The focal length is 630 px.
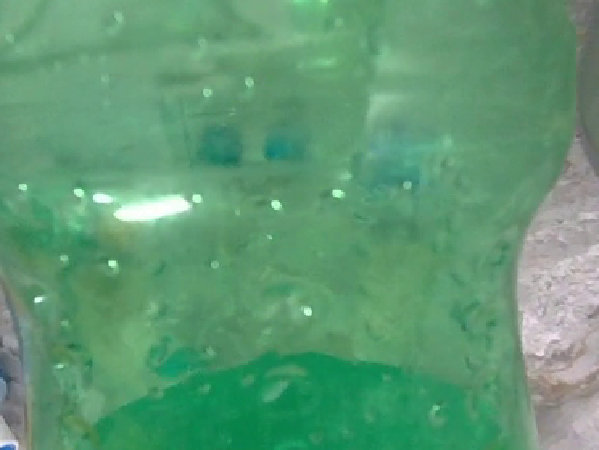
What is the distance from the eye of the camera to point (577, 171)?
0.385 meters

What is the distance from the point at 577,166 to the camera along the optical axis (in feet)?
1.266

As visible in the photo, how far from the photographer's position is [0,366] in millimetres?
435

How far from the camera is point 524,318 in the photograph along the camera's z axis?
368mm

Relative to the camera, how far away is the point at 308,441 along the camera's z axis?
0.047m

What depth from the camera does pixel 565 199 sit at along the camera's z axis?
0.382 meters

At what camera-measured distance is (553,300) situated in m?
0.367

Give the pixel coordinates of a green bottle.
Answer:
(280,270)

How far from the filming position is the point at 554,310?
1.197ft
